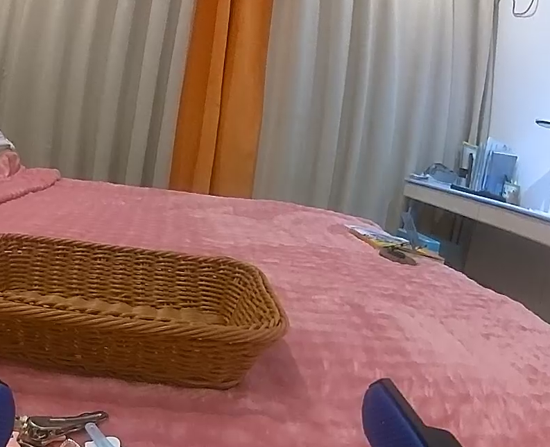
Query: Tell me the distance from the viewpoint to pixel (229, 131). I need it in metres. Leave out the unit.
Result: 2.12
Query: How far from the camera would you say pixel (64, 69) is (metres)? Leave out the unit.
Result: 1.90
Query: What's the camera depth reading for pixel (494, 221) (metres)? Leave out the unit.
Result: 1.56
Query: Would pixel (148, 386) be more than 0.4 m from the camera in this shot?
Result: no
